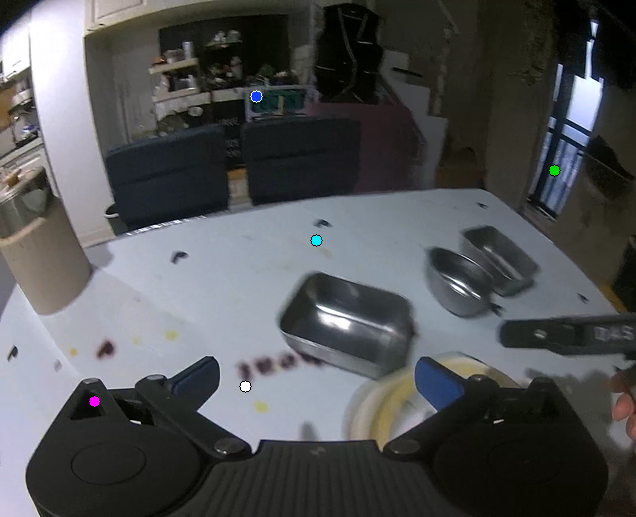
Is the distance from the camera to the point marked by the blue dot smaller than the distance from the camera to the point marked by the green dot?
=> yes
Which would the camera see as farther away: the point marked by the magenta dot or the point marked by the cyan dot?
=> the point marked by the cyan dot
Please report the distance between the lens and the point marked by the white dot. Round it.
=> roughly 31 cm
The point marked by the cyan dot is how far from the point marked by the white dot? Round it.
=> roughly 29 cm
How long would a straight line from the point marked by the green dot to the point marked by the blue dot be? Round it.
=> roughly 264 cm
